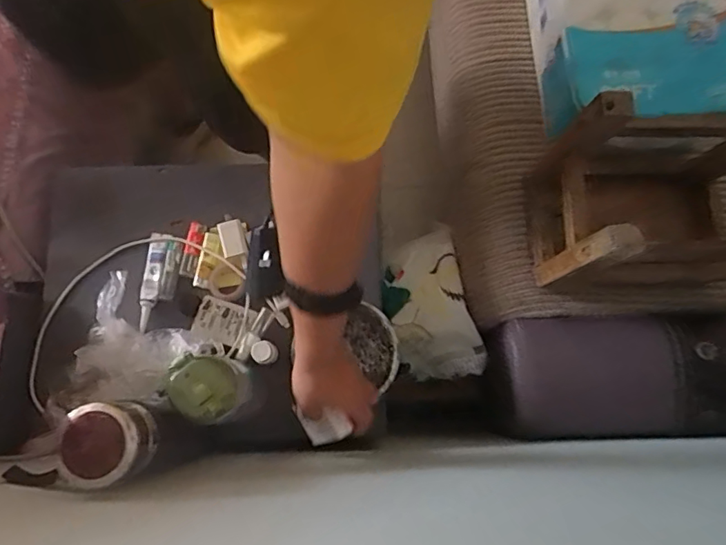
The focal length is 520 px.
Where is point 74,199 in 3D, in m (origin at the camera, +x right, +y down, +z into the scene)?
(-0.432, -0.108, 0.773)

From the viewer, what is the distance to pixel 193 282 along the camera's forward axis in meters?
0.744

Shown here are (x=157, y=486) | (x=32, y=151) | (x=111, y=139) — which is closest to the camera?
(x=157, y=486)

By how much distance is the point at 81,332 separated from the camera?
28.18 inches

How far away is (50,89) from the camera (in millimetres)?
825

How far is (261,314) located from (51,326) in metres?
0.288

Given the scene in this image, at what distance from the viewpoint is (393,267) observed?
87.6 cm

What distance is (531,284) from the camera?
2.719 ft

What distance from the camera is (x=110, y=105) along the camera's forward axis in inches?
38.36

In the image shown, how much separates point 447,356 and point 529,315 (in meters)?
0.144

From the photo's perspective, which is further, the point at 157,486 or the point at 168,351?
the point at 168,351

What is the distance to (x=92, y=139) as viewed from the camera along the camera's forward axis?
91.2cm

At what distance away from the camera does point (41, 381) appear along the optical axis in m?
0.692

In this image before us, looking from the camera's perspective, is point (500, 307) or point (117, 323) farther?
point (500, 307)

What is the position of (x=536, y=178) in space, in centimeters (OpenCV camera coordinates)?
(27.6, -14.9, 83.5)

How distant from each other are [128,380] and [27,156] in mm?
392

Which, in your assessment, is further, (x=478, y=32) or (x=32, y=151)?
(x=478, y=32)

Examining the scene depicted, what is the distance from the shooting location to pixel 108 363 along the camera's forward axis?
0.645 metres

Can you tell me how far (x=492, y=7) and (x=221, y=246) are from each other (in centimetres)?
73.6

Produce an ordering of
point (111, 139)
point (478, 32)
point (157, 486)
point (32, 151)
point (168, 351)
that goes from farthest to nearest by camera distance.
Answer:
point (478, 32) → point (111, 139) → point (32, 151) → point (168, 351) → point (157, 486)

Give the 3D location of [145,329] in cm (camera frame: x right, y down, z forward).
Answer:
(-29.7, 7.8, 70.5)

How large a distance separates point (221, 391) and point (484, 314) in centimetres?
49.7

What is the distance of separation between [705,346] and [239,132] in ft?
2.470
